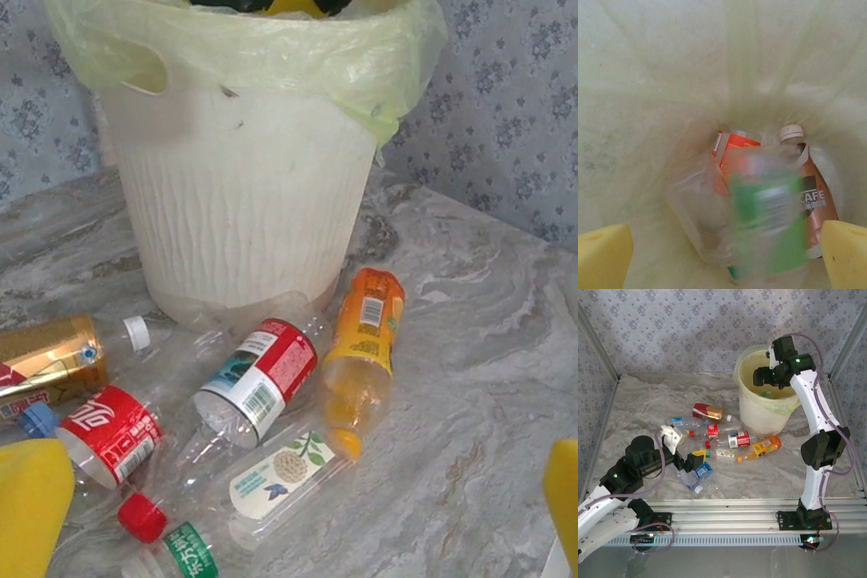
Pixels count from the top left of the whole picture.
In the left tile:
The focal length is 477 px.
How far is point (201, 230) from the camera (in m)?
0.384
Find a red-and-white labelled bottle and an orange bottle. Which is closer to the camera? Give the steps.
Red-and-white labelled bottle: at (258, 375), depth ≈ 36.9 cm
Orange bottle: at (363, 336), depth ≈ 41.9 cm
Depths: 36.9 < 41.9
Answer: red-and-white labelled bottle
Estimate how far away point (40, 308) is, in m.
0.486
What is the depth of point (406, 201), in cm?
72.0
